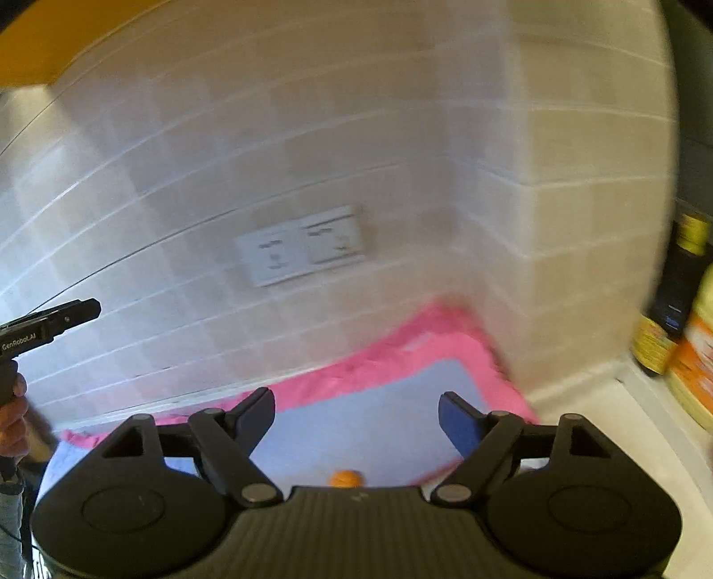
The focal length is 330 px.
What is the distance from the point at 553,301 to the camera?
349 mm

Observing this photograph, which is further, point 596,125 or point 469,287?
point 469,287

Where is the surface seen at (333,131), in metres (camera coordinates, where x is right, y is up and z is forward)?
(-0.036, 0.239, 0.388)

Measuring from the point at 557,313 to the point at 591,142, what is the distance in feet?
0.684

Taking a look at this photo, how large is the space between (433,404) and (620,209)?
0.380 meters

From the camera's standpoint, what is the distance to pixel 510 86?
21.9cm

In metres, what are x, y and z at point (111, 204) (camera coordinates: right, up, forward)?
(-0.370, 0.165, 0.375)

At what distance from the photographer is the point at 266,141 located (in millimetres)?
380

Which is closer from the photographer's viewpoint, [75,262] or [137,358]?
[75,262]

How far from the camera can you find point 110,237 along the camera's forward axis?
0.401m

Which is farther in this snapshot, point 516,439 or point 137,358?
point 137,358

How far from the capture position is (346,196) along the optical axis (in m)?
0.441

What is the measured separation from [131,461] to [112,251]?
51.1 cm

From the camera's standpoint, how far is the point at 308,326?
55.4 centimetres

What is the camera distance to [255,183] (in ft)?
1.343

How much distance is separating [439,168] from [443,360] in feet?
0.958

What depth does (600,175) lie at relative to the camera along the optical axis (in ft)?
0.860
